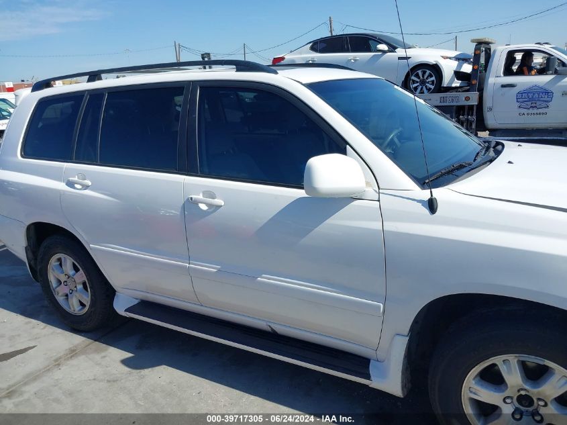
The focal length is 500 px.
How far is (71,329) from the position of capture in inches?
158

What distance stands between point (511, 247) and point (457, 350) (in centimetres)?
54

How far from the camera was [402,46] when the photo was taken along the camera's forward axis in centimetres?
1070

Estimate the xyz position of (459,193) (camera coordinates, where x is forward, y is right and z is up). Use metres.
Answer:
(2.25, 0.80, 0.09)

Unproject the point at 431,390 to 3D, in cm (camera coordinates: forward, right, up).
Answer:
(242, 72, -87)

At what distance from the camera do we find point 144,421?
2875 millimetres

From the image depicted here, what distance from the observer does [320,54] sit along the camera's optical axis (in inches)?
443

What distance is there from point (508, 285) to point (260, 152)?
57.1 inches

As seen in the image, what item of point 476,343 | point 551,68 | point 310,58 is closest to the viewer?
point 476,343

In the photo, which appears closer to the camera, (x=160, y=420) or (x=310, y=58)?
(x=160, y=420)

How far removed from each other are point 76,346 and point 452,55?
9.19 meters

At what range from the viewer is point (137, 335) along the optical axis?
3.85 metres

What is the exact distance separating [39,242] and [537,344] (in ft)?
11.8

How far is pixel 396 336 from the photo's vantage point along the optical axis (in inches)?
94.9

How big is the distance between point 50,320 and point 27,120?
5.48 ft

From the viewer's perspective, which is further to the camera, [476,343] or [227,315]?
[227,315]

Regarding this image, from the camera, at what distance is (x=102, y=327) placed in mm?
3934

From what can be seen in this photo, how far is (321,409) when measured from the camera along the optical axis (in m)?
2.88

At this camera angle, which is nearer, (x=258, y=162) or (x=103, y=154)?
(x=258, y=162)

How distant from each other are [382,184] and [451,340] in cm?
79

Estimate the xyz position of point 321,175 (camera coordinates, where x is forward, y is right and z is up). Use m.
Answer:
(2.24, 0.17, 0.17)

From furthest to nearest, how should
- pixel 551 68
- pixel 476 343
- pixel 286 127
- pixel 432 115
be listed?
pixel 551 68 → pixel 432 115 → pixel 286 127 → pixel 476 343

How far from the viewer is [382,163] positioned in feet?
7.84
